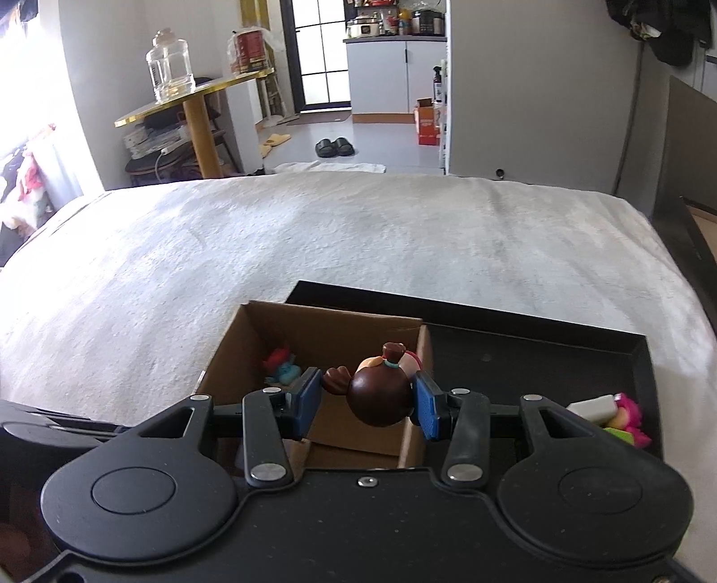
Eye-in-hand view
How much extra depth does pixel [296, 169] have over pixel [133, 266]?
A. 0.62m
B. 0.31m
C. 1.26m
Answer: C
How much farther away does pixel [292, 18] sit than pixel [369, 206]?
A. 0.92m
B. 1.63m
Answer: B
Looking at this photo, is pixel [421, 172] or pixel [166, 133] farther from where the picture was taken?
A. pixel [166, 133]
B. pixel [421, 172]
Answer: B
At what distance from the camera does pixel [437, 26] appear?
A. 4.48m
B. 2.94m
C. 1.92m
D. 6.85m
Answer: C
How far is pixel [292, 18] from pixel [133, 266]?
A. 5.76m
B. 2.99m
Answer: B
